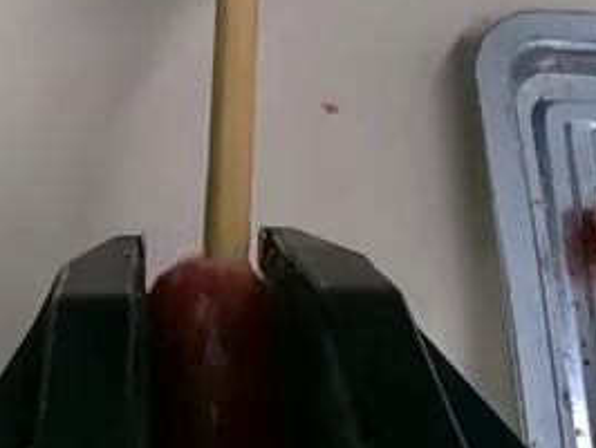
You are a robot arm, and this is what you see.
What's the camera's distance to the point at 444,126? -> Approximately 0.205 meters.
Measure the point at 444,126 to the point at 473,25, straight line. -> Approximately 0.028 meters.
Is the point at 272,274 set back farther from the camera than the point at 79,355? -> Yes.
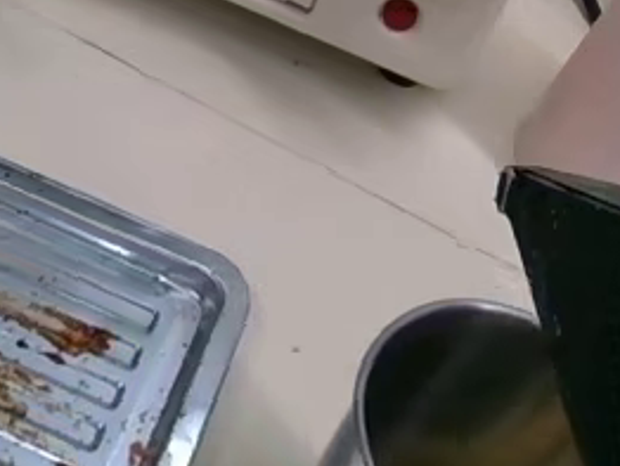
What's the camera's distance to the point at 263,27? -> Approximately 0.383 meters.
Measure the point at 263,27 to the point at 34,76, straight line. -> Approximately 0.105 meters.
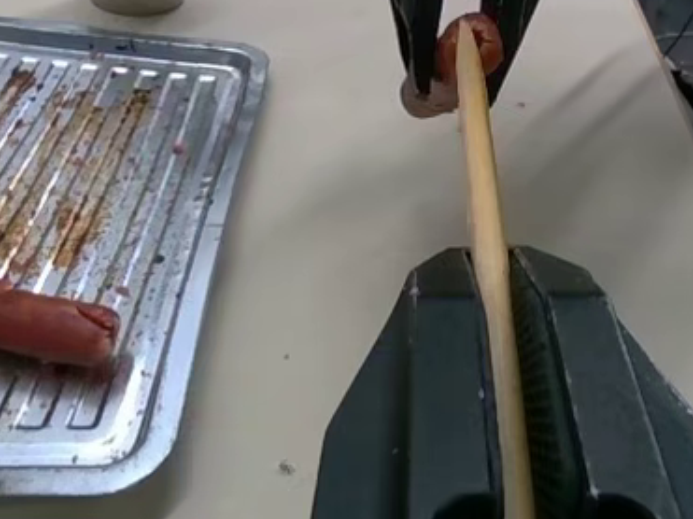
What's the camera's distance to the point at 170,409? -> Approximately 0.199 meters.
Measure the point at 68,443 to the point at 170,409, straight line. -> Approximately 0.026 meters.
